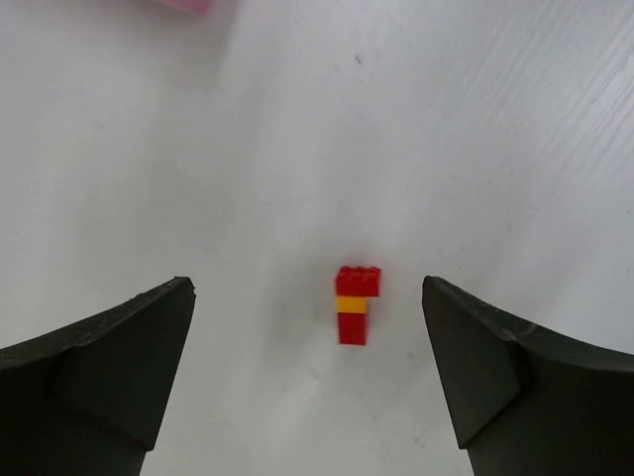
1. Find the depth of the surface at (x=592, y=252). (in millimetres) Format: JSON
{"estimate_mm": 191}
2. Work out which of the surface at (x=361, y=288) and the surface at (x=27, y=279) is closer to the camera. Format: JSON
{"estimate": "surface at (x=361, y=288)"}
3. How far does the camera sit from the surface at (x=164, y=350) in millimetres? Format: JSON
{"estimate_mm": 125}
